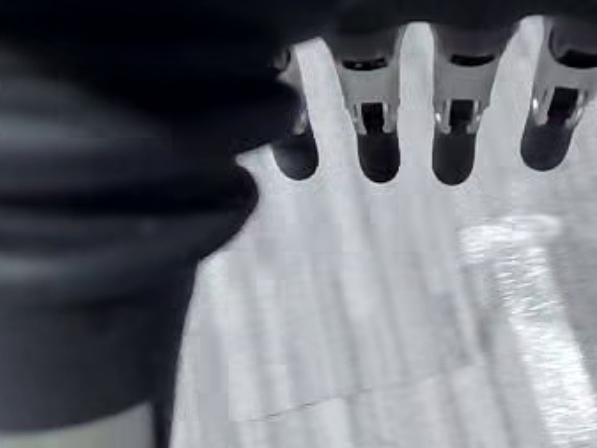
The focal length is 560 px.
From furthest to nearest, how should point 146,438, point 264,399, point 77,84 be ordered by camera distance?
point 264,399 > point 146,438 > point 77,84

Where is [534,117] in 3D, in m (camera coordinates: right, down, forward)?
(0.073, -0.033, 0.165)

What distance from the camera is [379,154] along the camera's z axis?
202 mm

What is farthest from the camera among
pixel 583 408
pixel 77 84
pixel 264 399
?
pixel 264 399

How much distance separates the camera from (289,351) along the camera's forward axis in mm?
700

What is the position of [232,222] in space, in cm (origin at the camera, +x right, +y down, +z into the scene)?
(-0.7, 0.0, 6.5)

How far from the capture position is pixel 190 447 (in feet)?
2.415

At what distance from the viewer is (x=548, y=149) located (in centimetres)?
18.2

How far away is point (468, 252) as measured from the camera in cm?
62.5

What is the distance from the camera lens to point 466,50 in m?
0.106

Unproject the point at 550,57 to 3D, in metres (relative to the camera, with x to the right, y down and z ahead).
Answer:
(0.061, -0.041, 0.130)

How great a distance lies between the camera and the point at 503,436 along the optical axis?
0.574 meters

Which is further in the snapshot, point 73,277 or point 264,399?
point 264,399

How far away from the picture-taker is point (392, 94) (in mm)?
174

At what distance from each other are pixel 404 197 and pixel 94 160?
634 mm

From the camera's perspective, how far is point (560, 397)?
557mm

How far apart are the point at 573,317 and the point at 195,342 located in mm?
476

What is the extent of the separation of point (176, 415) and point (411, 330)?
33.9cm

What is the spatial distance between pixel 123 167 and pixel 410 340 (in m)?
0.618

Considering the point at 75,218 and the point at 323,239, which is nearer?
the point at 75,218

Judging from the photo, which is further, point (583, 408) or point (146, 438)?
point (583, 408)

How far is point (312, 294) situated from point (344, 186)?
0.143 meters

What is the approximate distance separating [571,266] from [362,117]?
1.603 ft
